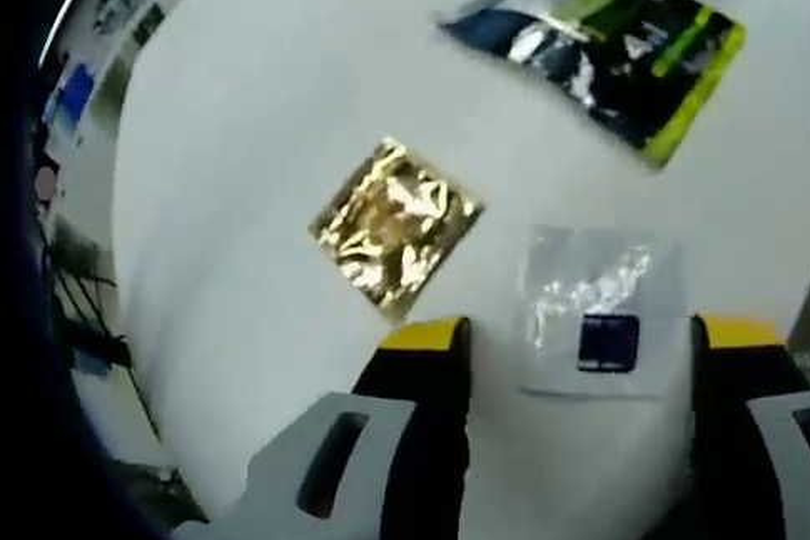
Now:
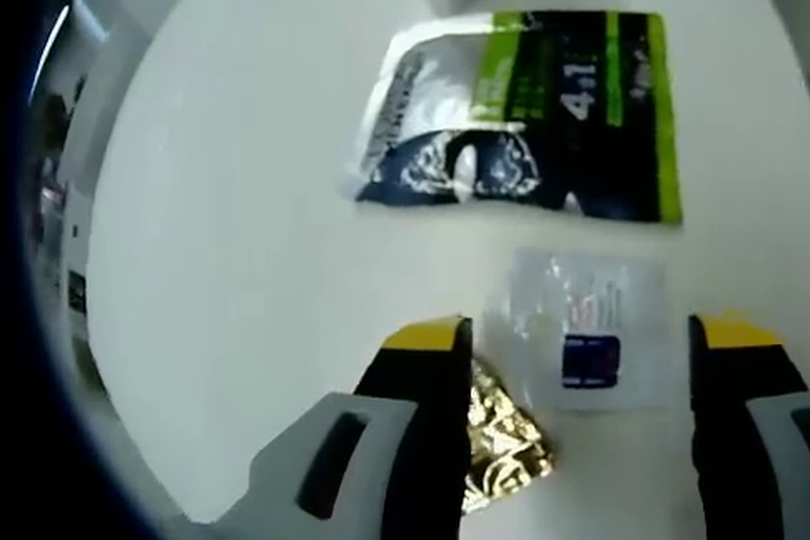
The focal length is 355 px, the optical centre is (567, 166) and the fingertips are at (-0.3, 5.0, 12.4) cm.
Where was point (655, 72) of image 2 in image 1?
[715, 62]
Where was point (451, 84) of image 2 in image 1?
out of view
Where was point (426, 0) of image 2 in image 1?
out of view
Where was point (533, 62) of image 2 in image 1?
[623, 8]
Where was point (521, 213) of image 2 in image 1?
[548, 90]
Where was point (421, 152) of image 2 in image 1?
[505, 22]
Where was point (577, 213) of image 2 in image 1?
[586, 111]
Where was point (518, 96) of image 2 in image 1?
[596, 20]
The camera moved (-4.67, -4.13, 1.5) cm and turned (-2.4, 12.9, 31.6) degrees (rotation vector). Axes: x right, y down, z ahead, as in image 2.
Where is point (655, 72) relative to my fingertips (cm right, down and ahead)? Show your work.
In image 1: (715, 62)
Lens distortion: large, but it has little effect on this depth
Without the rotation = (715, 62) rotated by (2.4, -12.9, -31.6) degrees = (557, 12)
Parallax in x = 557 - 655 = -98 px
Pixels from centre = 557 - 567 = -10 px
Depth = (focal length · move right - pixels from centre · move ahead) / parallax = (355 · (-4.67) - (-10) · 1.5) / (-98) = (-1657.85 - (-15)) / (-98) = -1642.85 / (-98) = 16.8 cm
Right of the camera ≈ 4.3 cm
Down from the camera ≈ -4.6 cm
From the fingertips = (right, down, depth) - fingertips = (4.3, -4.6, 16.8) - (-0.3, 5.0, 12.4) = (4.6, -9.6, 4.4) cm
Between the fingers? no
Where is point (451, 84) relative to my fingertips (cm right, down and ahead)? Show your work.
In image 1: out of view, so can't triangulate
Depth by eye ≈ 16.9 cm
Right of the camera ≈ -5.9 cm
Down from the camera ≈ -4.2 cm
From the fingertips = (right, down, depth) - fingertips = (-5.9, -4.2, 16.9) - (-0.3, 5.0, 12.4) = (-5.6, -9.2, 4.5) cm
Between the fingers? no
